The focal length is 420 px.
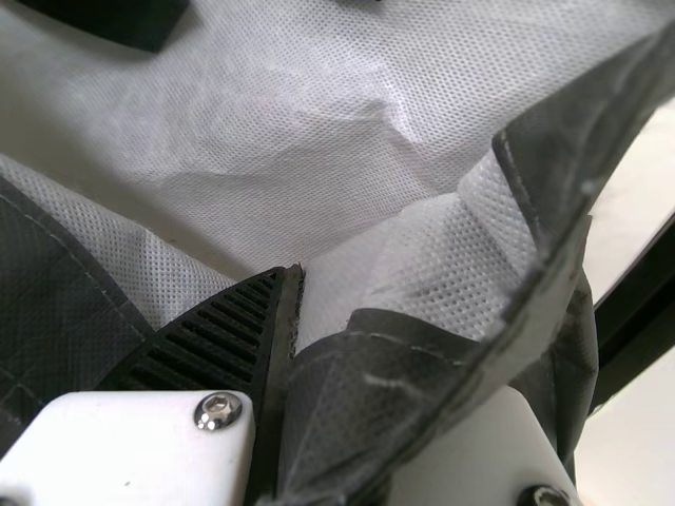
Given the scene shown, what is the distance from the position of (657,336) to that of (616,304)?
2.7 centimetres

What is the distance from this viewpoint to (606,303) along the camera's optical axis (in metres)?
0.24

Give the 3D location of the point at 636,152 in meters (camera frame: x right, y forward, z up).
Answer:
(0.142, 0.195, 0.048)

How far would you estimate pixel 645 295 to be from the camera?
22.3 cm

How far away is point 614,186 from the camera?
209 millimetres

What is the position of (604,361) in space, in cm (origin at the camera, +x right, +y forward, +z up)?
(16.8, 25.8, -6.8)

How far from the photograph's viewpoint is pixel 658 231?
0.673ft

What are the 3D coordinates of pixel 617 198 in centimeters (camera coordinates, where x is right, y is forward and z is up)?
(14.4, 21.1, 2.8)

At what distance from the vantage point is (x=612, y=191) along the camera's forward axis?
0.694 feet

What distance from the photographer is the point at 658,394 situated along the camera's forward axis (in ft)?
0.81

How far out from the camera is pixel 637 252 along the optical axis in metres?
0.22

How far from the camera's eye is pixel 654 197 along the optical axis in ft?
0.66

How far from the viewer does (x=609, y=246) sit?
22.5cm
